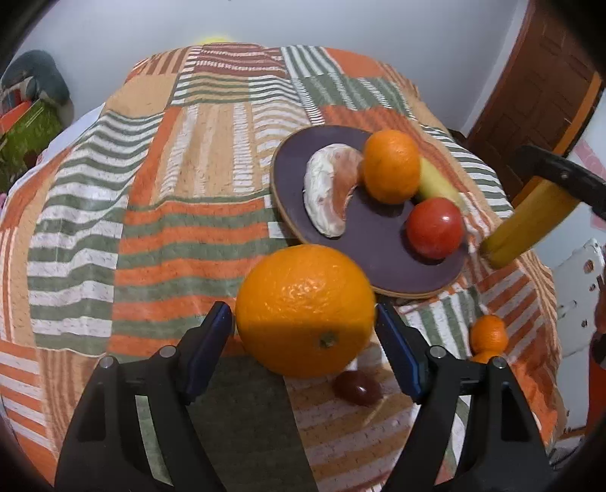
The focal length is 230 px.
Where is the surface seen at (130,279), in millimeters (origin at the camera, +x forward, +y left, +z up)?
(124, 117, -24)

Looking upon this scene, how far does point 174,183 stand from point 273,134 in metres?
0.115

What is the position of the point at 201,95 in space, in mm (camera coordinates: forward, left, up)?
(260, 148, 214)

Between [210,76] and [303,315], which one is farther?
[210,76]

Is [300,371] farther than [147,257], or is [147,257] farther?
[147,257]

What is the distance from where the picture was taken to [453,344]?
137 mm

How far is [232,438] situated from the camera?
0.086 m

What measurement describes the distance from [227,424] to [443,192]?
0.233 metres

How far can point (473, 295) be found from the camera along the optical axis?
17.0cm

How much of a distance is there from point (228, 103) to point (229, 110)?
2.2 centimetres

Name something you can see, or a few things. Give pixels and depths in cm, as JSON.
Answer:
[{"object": "small orange", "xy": [488, 335], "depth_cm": 12.7}, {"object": "dark grape-like fruit", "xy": [357, 386], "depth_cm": 10.7}, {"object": "dark plate", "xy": [378, 235], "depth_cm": 17.7}, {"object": "peeled citrus segment", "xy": [333, 193], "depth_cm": 16.3}, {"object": "red tomato", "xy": [435, 227], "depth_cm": 14.9}, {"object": "bed cover", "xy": [151, 208], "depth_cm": 15.0}]

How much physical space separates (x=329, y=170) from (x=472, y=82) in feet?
6.944

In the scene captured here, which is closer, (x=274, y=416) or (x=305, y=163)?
(x=274, y=416)

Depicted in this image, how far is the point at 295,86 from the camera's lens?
1.078 feet

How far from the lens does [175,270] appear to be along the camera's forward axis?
13.2 cm

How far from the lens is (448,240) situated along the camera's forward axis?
150mm

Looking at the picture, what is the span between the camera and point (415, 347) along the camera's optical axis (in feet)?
0.238

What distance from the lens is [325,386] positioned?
11.4 cm
